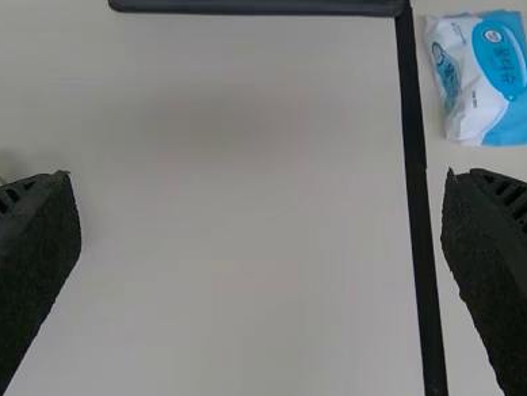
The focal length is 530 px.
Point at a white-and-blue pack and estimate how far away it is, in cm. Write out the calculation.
Position in the image: (489, 84)
Opposite edges: (476, 14), (504, 146)
Apparent span = √((504 - 476)² + (146 - 14)²) = 135 px
Real span ≈ 12.1 cm
Depth = focal length · real span / apparent span = 530 · 12.1 / 135 = 47.5 cm
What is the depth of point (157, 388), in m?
0.391
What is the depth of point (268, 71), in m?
0.511
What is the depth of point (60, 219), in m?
0.106
